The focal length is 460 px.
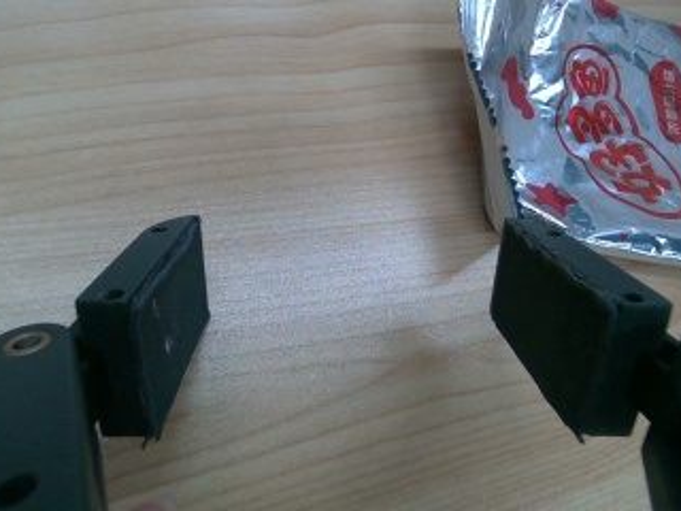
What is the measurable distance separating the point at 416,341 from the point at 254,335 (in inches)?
1.61

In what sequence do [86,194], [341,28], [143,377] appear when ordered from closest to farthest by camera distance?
[143,377] < [86,194] < [341,28]

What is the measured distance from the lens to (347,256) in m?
0.123

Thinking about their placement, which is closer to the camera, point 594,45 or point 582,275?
point 582,275

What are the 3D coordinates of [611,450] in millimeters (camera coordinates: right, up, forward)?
(69, -49, 119)

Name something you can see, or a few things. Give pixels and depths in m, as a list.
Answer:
- foil packet (616, 128): 0.166 m

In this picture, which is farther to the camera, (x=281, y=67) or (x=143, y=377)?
(x=281, y=67)

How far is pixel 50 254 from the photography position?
0.102m

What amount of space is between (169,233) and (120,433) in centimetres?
3.4

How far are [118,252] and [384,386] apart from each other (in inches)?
2.78

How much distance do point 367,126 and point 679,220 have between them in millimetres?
108

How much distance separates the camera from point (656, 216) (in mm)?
153

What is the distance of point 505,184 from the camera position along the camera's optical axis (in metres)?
0.123

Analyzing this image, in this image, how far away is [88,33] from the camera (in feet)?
0.422

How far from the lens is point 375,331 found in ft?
0.381

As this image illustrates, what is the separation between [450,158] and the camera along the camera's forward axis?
147 mm

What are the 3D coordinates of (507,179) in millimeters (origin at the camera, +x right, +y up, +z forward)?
(43, 20, 121)

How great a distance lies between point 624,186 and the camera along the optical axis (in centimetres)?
15.6
